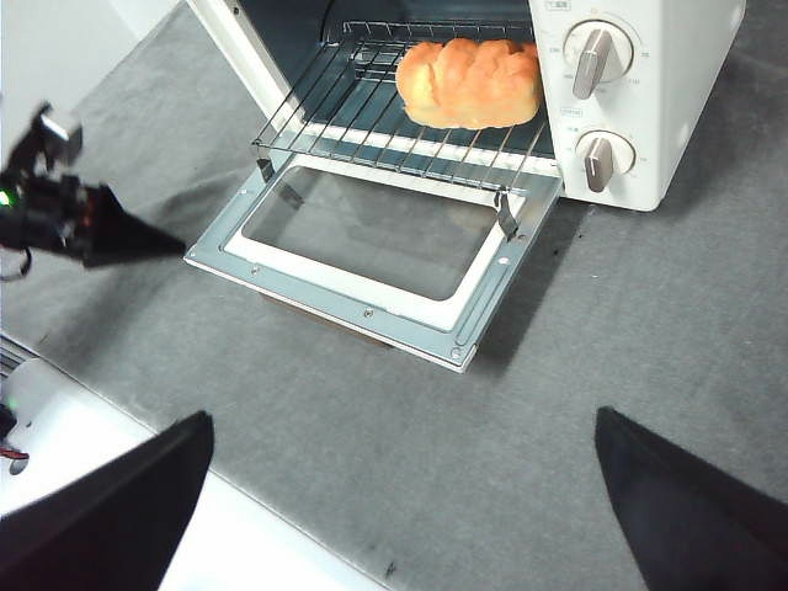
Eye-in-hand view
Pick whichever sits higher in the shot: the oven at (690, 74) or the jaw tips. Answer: The oven at (690, 74).
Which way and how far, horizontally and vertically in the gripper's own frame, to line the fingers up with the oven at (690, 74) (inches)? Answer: 6.7 in right, 2.9 in up.
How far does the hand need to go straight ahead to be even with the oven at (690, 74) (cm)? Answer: ~25.5 cm.
